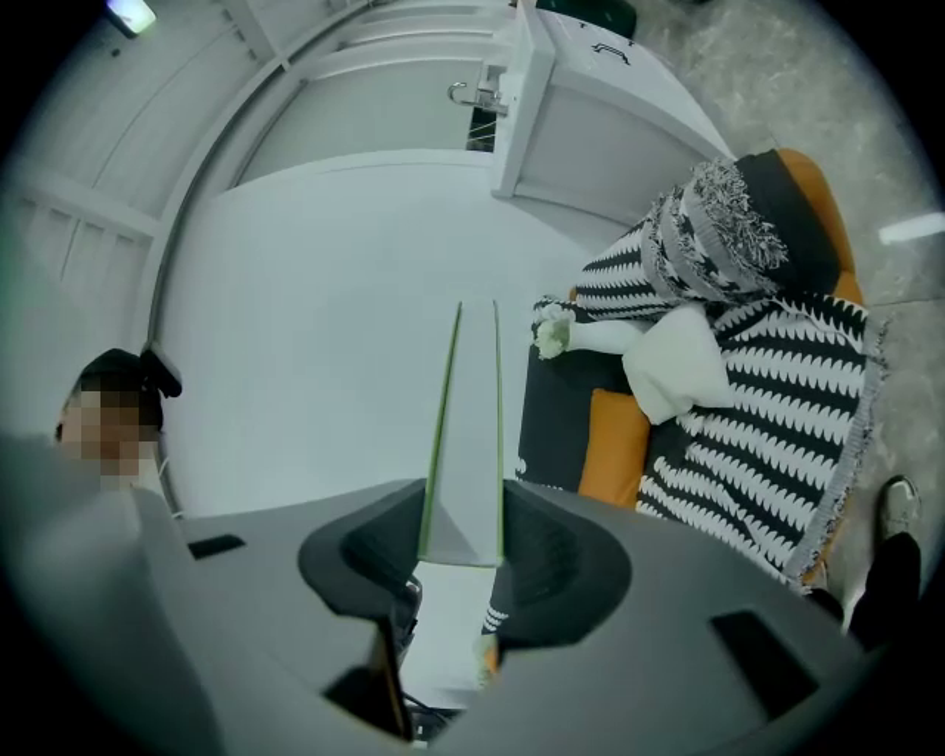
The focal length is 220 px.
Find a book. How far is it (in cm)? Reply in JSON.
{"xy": [465, 445], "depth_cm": 11.6}
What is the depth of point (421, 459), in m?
0.684
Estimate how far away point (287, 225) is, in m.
0.631
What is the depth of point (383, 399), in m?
0.673
